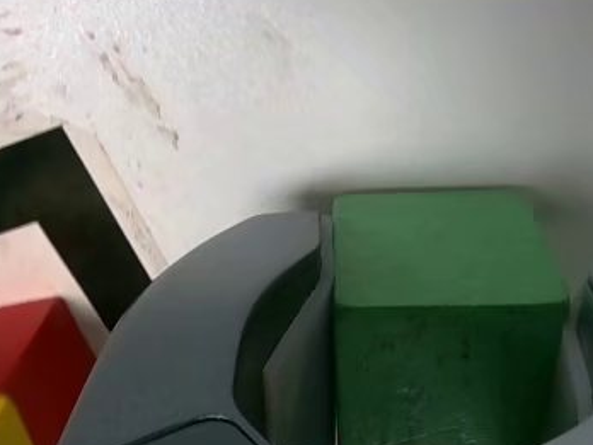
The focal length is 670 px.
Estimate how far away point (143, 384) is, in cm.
8.3
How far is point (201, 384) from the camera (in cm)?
8.2
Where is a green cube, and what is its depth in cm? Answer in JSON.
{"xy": [445, 324], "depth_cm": 10.3}
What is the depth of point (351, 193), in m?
0.144
